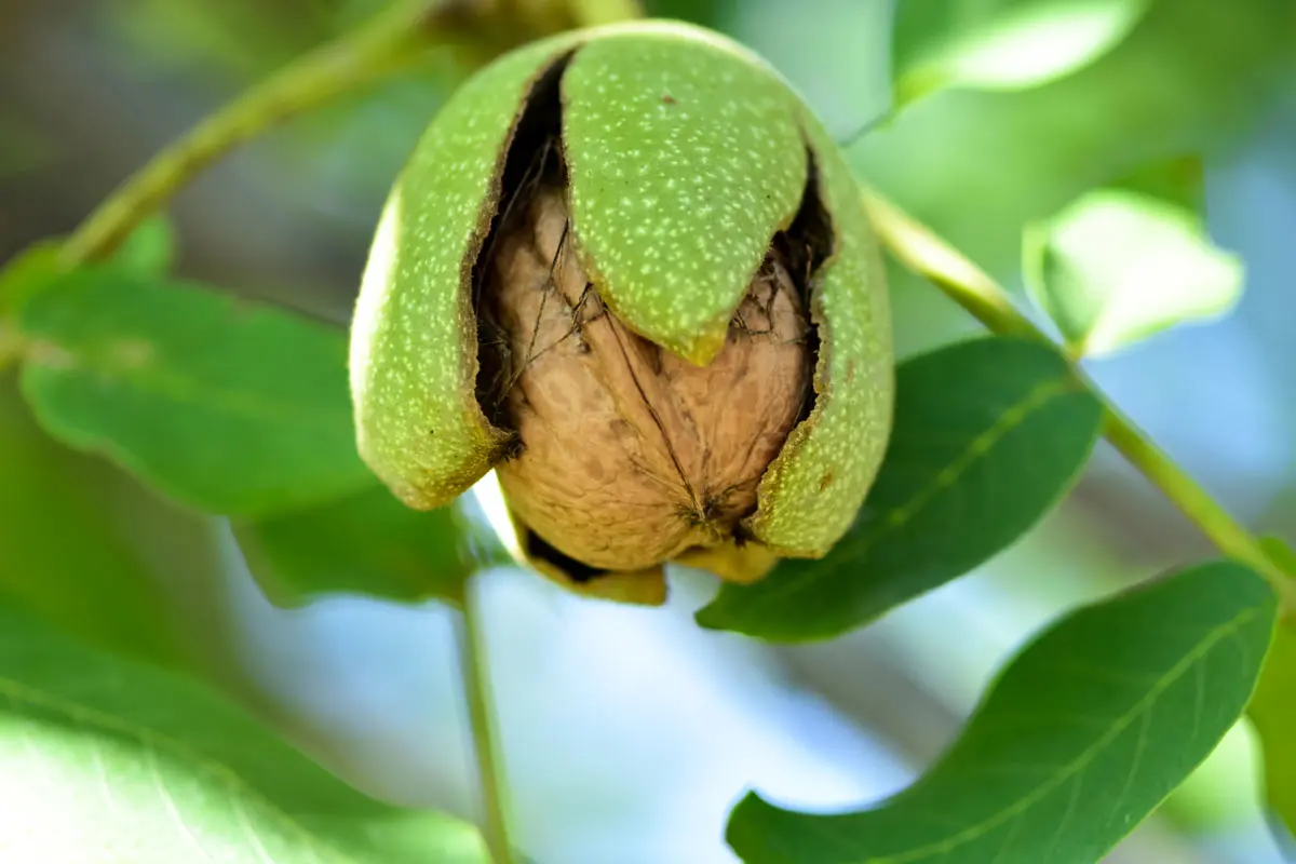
Q: Next: depth of the point at (x=962, y=374) minus depth of the nut in husk at pixel (x=628, y=311). [mm] Roughly is fine. Answer in JSON.
A: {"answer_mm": 37}
Q: quick check: the walnut shell at pixel (x=631, y=404) or the point at (x=163, y=418) closer to cam? Answer in JSON.
A: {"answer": "walnut shell at pixel (x=631, y=404)"}
Q: If I drew a straight line from the green leaf at pixel (x=934, y=488) to the point at (x=768, y=148), how long would it be? [mm] Roughly is fine. Answer in JSON.
A: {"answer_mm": 41}
Q: Camera-to-green leaf at pixel (x=934, y=488) range? [mm] Roughly is fine. Answer in JSON.
A: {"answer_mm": 198}
Q: Please tell me the depth of the point at (x=768, y=148) as seen from the camera. [mm] Roughly is fine. Answer in JSON.
A: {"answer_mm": 176}
Q: What's the distance from my viewpoint to the point at (x=625, y=359)? [mm] Roughly is fine. Answer in JSON.
A: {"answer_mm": 173}
